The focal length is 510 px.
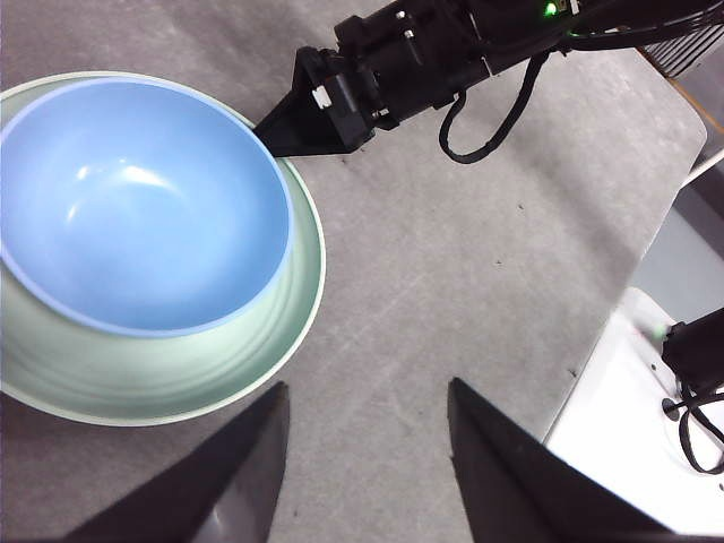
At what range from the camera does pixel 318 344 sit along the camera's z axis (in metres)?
0.325

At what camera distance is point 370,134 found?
12.60 inches

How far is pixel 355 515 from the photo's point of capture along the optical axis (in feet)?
0.939

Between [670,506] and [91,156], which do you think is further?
[670,506]

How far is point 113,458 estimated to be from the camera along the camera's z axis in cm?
24.8

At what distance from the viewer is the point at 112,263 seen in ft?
0.884

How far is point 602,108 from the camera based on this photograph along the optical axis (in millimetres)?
669

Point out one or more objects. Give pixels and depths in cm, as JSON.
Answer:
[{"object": "bowl", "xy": [135, 203], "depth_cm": 28.6}, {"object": "plate", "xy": [170, 379], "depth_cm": 25.1}]

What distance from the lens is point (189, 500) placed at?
2.94 inches

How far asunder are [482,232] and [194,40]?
0.914 feet

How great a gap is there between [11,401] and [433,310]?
10.18 inches

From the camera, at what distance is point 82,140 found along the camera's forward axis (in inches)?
10.26

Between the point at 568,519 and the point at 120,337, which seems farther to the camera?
the point at 120,337

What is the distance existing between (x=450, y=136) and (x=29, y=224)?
35.8 centimetres

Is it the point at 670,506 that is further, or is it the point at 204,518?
the point at 670,506

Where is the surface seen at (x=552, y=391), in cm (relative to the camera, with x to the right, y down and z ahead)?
(14.0, 9.2, 39.6)

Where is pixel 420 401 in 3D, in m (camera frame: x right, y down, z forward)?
(0.033, 0.085, 0.340)

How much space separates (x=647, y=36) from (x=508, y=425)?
25.1 centimetres
